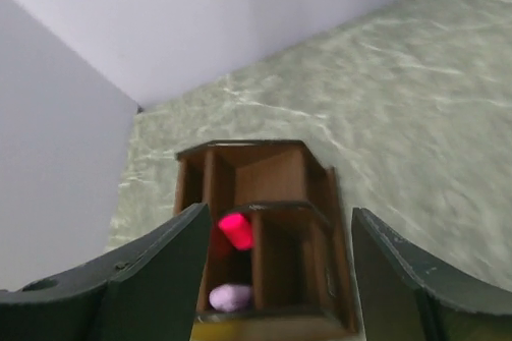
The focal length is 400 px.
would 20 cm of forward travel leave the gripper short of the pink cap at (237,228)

No

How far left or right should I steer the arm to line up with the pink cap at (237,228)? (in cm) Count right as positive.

-5.0

